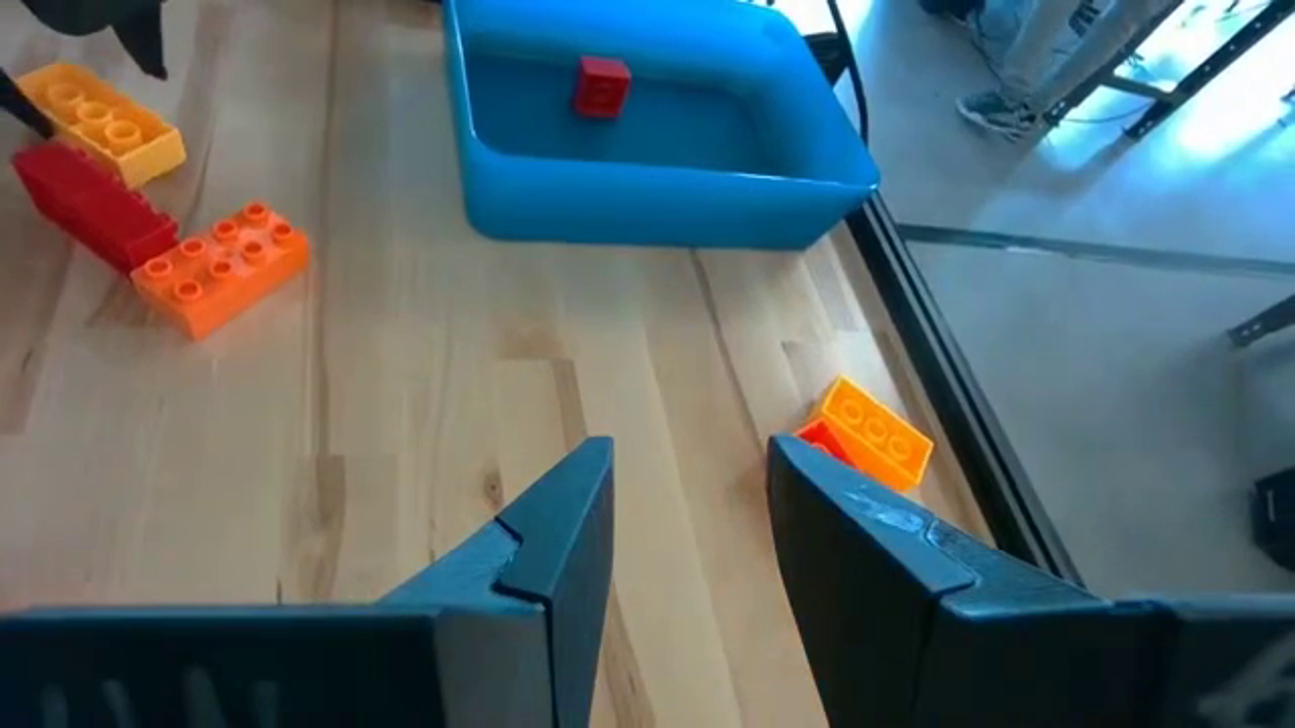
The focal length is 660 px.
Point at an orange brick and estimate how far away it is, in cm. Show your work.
Position in the image: (205, 282)
Edges: (204, 234), (246, 305)
Size in the image = √((246 − 204)² + (305 − 234)²) = 82 px
Actual size ≈ 3.6 cm
Depth = focal length × actual size / size in the image = 660 × 3.6 / 82 = 29.0 cm
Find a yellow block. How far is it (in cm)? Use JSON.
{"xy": [110, 128], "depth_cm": 29.8}
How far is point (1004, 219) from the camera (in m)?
2.214
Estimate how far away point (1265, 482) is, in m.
1.865
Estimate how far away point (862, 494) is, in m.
0.084
